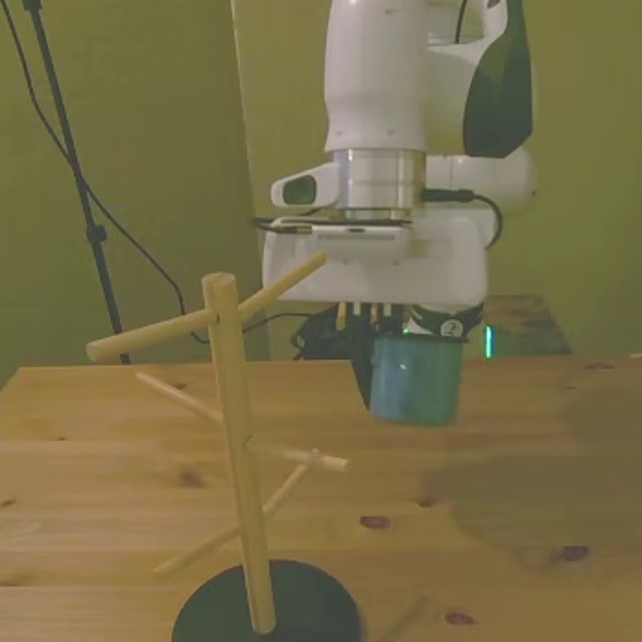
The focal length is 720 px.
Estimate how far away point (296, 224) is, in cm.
63.5
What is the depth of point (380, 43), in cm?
56.2
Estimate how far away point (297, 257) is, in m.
0.644
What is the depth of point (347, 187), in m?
0.594
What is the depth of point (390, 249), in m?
0.623
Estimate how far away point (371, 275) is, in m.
0.631
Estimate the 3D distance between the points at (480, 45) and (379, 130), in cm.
14.8
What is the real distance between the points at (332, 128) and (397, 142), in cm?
5.7
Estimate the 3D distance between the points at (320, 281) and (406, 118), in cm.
15.2
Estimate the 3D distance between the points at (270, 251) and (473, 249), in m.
0.179
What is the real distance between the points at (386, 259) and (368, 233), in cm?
2.8
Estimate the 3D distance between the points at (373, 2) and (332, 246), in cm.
19.0
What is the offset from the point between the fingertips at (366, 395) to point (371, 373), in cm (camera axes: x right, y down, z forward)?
0.4, -2.0, -1.8
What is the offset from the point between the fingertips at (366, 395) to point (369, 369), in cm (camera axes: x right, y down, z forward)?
0.3, -2.3, -1.9
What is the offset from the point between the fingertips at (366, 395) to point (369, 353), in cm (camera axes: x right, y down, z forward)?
0.3, -3.8, -2.2
